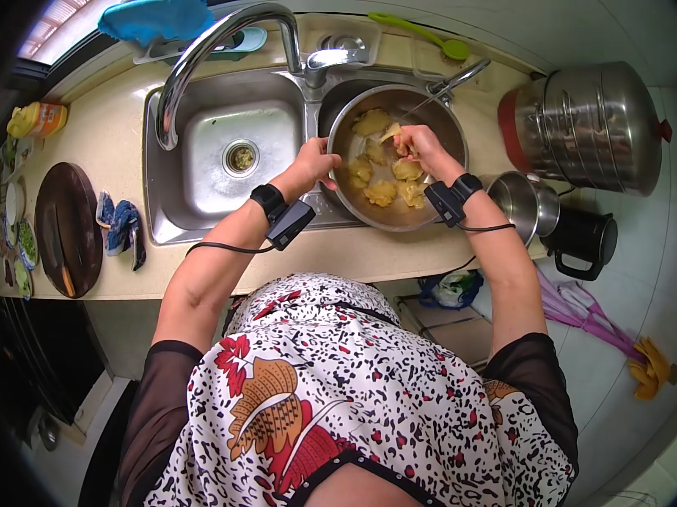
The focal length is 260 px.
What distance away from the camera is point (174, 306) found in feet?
0.822

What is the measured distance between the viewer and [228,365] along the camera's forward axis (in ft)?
0.646

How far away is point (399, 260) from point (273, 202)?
345mm

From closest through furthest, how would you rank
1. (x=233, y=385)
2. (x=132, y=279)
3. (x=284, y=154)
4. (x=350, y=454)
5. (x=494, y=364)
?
1. (x=350, y=454)
2. (x=233, y=385)
3. (x=494, y=364)
4. (x=132, y=279)
5. (x=284, y=154)

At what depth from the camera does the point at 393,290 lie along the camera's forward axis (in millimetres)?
1540

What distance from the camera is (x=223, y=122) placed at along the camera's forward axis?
0.617 m

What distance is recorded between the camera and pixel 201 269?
28.5cm

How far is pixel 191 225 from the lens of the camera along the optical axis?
60.1 centimetres

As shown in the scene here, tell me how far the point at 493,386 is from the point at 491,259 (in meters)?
0.211

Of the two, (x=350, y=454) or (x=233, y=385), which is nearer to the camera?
(x=350, y=454)

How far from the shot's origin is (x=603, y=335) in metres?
0.488

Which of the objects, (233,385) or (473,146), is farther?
(473,146)

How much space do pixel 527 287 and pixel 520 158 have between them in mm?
391

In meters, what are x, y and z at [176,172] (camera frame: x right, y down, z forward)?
(-0.433, -0.208, 0.567)

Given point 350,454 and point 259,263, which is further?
point 259,263

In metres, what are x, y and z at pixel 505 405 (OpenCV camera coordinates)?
(0.139, 0.132, 0.160)

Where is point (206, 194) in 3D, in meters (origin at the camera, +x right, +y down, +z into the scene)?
(-0.380, -0.165, 0.664)

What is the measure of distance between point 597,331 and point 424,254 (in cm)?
70.6

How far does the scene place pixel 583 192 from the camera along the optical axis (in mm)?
576

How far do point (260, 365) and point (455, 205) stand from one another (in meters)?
0.333

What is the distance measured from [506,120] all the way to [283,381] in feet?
2.243

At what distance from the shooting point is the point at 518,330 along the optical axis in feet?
0.783

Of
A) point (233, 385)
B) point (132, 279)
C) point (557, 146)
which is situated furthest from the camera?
point (132, 279)
